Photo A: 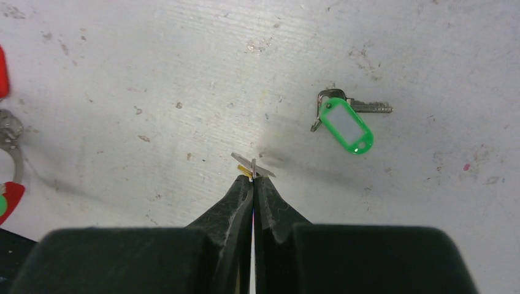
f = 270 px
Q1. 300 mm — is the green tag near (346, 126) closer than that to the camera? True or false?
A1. true

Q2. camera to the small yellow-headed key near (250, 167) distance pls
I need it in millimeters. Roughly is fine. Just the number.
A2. 219

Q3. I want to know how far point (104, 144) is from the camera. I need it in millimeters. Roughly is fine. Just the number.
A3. 236

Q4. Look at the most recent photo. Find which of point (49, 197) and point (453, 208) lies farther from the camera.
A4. point (49, 197)

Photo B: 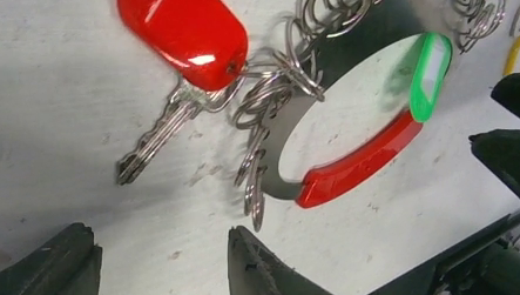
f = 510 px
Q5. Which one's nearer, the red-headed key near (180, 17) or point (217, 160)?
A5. red-headed key near (180, 17)

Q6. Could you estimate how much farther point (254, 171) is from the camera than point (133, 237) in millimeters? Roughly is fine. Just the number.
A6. 28

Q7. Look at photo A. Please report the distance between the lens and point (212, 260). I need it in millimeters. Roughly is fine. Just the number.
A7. 43

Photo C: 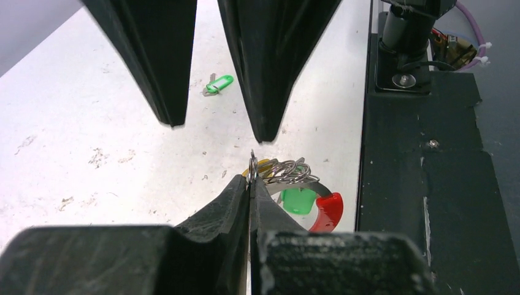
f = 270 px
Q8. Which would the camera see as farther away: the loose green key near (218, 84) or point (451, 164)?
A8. loose green key near (218, 84)

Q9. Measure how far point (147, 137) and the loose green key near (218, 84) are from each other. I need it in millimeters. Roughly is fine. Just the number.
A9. 137

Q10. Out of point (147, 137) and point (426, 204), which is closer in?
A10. point (426, 204)

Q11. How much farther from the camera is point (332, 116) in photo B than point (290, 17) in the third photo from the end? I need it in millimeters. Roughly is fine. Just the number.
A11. 31

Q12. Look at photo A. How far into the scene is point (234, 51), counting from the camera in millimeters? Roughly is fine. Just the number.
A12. 196

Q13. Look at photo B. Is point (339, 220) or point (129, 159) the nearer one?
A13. point (129, 159)

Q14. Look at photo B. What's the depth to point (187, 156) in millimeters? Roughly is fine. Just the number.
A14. 162

